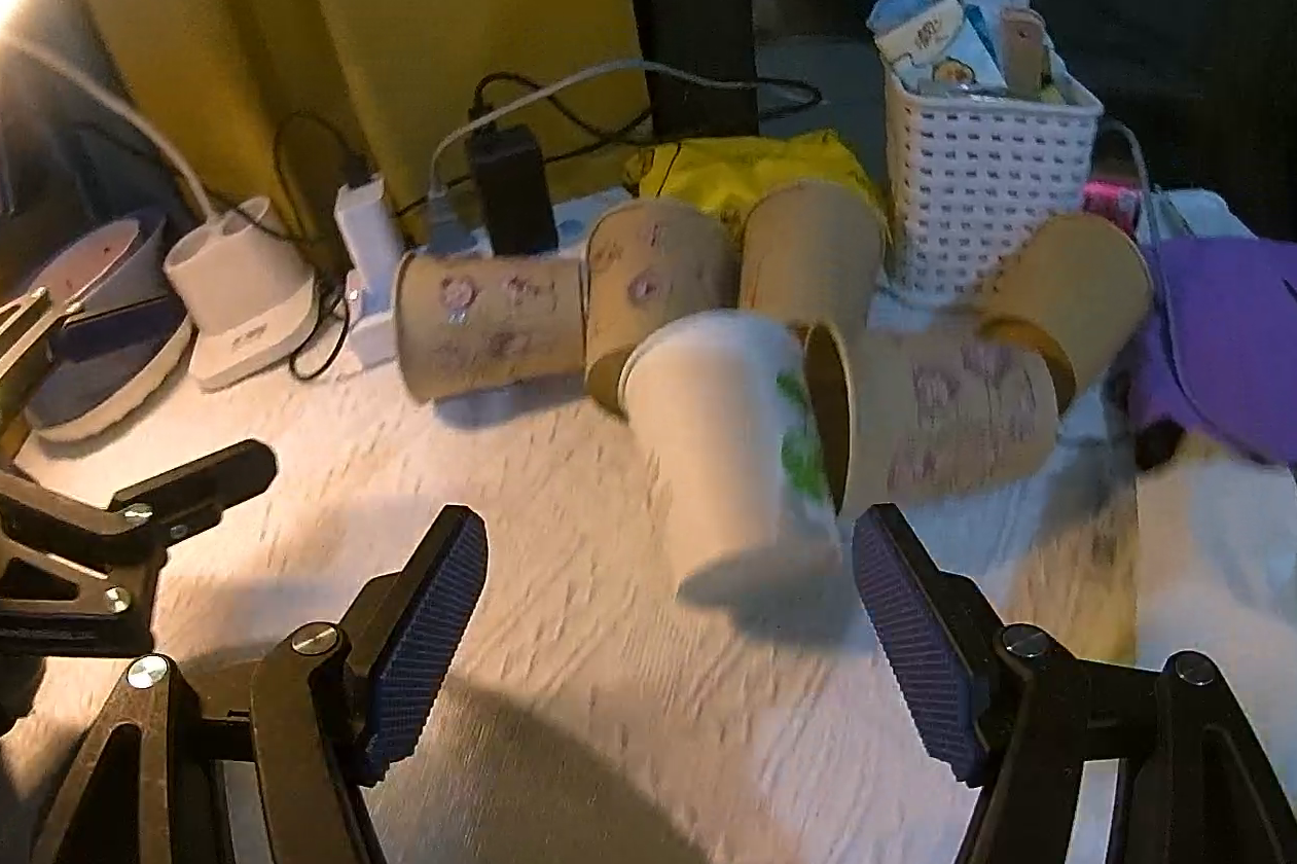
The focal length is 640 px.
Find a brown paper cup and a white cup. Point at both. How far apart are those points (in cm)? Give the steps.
Brown paper cup: pixel (480, 323), depth ≈ 26.3 cm
White cup: pixel (715, 397), depth ≈ 19.6 cm
Offset across the image ≈ 9.8 cm
Depth offset = 26.3 - 19.6 = 6.7 cm
Straight-line distance = sqrt(offset across the image^2 + depth offset^2) = sqrt(9.8^2 + 6.7^2) = 11.9 cm
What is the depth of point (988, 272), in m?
0.287
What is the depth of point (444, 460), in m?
0.269
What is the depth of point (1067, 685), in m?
0.060
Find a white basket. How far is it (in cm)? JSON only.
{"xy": [977, 170], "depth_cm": 25.6}
